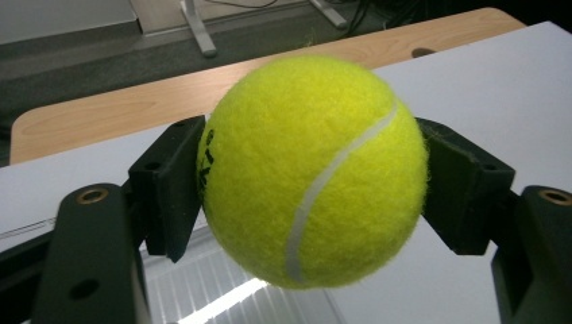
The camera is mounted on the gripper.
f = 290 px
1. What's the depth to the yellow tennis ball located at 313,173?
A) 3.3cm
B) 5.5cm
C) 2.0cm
B) 5.5cm
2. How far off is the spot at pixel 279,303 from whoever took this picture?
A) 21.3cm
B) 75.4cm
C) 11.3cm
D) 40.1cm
A) 21.3cm
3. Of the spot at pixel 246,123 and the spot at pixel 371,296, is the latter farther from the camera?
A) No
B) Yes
B) Yes
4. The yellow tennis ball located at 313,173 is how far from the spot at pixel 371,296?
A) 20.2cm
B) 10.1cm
A) 20.2cm
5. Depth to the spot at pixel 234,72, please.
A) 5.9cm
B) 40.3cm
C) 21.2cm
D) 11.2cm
B) 40.3cm
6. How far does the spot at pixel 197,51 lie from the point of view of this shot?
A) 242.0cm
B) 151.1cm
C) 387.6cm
B) 151.1cm
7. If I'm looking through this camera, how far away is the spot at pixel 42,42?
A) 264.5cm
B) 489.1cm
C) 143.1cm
C) 143.1cm
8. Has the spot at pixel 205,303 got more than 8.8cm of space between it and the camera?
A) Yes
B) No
A) Yes
